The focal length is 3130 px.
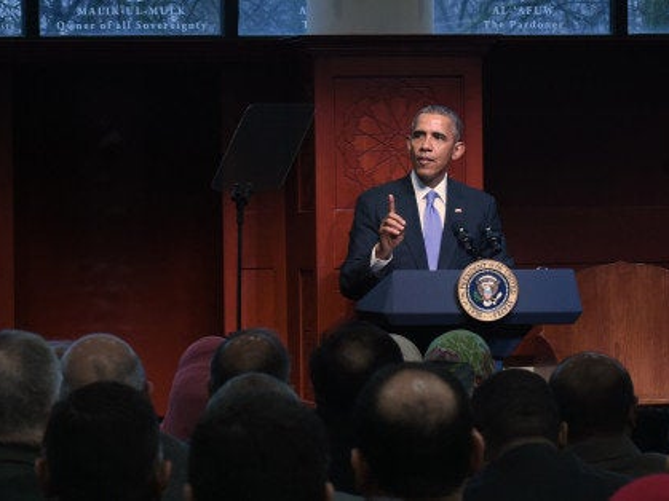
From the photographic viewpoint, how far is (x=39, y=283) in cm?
1752

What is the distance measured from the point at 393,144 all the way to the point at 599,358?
8.04m

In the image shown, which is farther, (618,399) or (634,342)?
(634,342)

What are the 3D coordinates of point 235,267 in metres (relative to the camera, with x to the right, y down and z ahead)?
(-0.54, 0.09, 17.12)

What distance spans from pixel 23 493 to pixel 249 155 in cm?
905

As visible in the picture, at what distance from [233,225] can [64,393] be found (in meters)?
10.5

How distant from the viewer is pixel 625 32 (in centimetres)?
1808

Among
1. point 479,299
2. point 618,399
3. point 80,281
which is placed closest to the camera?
point 618,399

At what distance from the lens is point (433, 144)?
12.8m

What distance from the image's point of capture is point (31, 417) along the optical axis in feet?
19.9

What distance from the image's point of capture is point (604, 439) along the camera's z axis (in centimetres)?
675

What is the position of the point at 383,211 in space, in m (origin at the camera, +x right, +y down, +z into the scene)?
(0.20, -0.16, 12.74)

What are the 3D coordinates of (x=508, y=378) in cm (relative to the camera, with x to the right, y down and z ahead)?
(35, 26, 624)

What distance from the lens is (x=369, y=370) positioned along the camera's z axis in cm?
715

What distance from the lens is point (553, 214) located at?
17.8 m

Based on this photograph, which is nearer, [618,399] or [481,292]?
[618,399]

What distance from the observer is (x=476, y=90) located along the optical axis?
15082 mm

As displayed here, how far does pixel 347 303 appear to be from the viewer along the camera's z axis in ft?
48.7

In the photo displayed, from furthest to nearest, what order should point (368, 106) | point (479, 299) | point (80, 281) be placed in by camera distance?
point (80, 281) → point (368, 106) → point (479, 299)

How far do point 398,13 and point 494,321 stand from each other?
4.94m

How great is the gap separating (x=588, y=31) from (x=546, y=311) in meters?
6.79

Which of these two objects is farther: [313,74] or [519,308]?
[313,74]

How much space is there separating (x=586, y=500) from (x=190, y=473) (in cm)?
150
